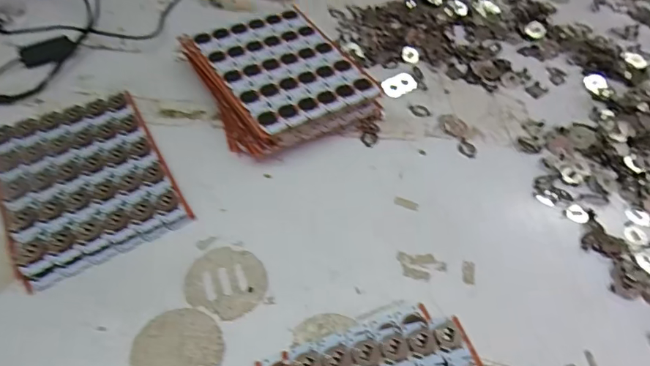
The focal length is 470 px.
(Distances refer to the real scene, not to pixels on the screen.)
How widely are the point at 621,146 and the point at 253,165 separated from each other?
0.325m

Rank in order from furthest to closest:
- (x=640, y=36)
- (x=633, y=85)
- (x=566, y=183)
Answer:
(x=640, y=36), (x=633, y=85), (x=566, y=183)

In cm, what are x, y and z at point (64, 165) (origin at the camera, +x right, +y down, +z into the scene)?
(-20.0, -1.4, 35.7)

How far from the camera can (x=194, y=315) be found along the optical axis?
298 mm

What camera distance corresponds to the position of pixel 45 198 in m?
0.334

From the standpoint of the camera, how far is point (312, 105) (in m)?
0.378

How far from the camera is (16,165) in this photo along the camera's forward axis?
0.351m

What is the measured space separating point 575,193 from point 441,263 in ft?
0.469

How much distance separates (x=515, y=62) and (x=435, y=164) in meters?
0.191

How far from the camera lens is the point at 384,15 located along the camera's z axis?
548 mm

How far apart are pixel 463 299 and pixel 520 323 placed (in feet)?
0.127

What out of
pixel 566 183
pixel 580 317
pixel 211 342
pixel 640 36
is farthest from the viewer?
pixel 640 36

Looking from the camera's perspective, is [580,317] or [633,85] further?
[633,85]

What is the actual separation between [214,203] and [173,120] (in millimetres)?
101

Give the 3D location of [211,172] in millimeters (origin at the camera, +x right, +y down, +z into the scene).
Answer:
(-92, -8, 380)

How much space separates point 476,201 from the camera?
0.379 m

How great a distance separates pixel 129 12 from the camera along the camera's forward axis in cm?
51.7

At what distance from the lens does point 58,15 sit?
1.696ft

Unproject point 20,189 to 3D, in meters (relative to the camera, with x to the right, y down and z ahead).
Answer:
(-0.222, 0.005, 0.338)

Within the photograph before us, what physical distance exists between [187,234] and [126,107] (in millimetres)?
142

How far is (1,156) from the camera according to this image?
1.167ft

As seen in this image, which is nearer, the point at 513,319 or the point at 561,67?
the point at 513,319

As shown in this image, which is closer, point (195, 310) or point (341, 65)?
point (195, 310)
